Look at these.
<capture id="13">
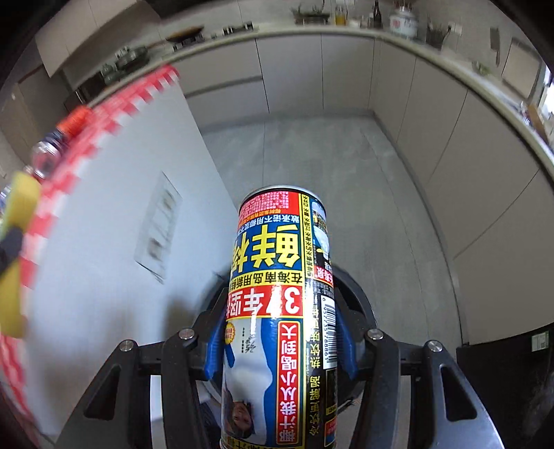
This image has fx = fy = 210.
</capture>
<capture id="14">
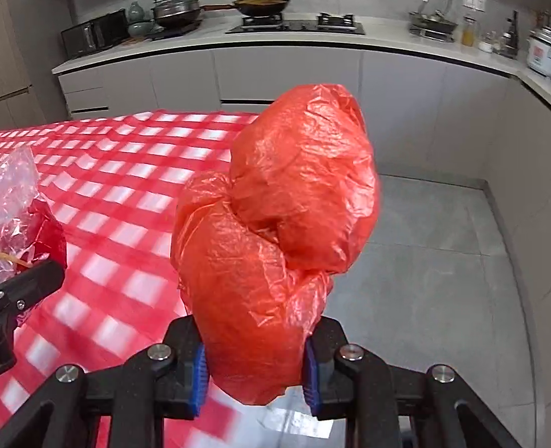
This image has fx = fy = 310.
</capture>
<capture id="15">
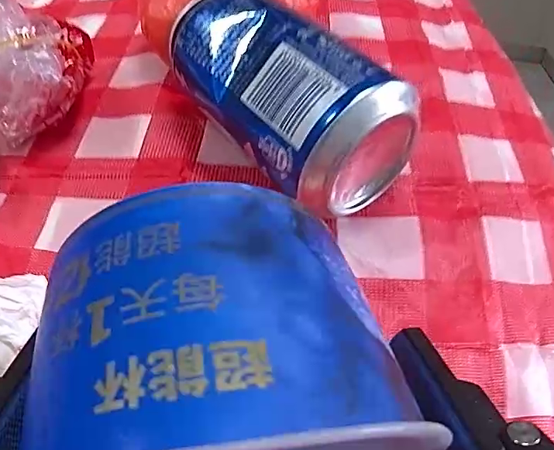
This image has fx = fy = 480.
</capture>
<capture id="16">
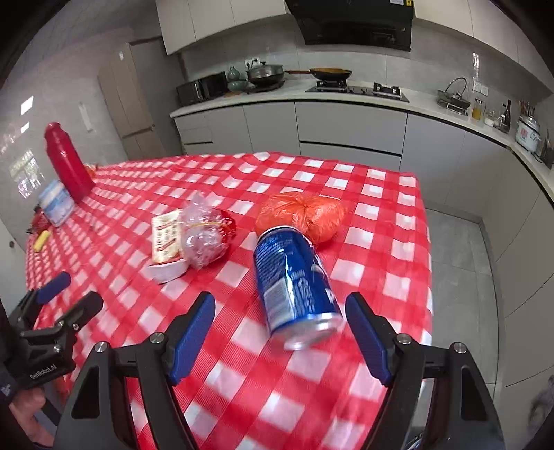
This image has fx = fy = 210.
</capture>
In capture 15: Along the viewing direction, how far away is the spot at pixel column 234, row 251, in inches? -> About 3.3 inches
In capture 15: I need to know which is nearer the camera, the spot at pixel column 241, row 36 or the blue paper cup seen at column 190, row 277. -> The blue paper cup seen at column 190, row 277
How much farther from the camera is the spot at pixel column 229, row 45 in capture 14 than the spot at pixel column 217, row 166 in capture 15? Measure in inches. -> 47.0 inches
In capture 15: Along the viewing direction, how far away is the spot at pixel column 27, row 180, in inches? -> About 8.2 inches
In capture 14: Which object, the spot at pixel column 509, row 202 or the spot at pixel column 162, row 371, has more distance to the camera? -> The spot at pixel column 509, row 202
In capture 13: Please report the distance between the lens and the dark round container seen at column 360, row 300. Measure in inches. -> About 9.7 inches
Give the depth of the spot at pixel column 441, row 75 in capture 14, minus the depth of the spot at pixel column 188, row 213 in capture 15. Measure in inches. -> 45.8 inches
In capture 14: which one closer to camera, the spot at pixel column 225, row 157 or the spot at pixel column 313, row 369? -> The spot at pixel column 313, row 369
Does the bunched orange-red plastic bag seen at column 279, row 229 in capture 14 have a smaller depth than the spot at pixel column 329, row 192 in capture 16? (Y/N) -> Y
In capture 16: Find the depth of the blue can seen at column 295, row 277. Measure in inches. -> About 6.7 inches
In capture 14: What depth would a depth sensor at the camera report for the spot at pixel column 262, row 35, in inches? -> About 52.9 inches
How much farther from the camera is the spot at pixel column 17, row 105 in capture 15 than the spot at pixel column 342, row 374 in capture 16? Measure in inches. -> 1.5 inches
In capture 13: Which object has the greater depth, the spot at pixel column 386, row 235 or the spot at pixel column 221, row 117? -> The spot at pixel column 221, row 117
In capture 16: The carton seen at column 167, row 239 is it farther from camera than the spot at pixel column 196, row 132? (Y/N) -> N
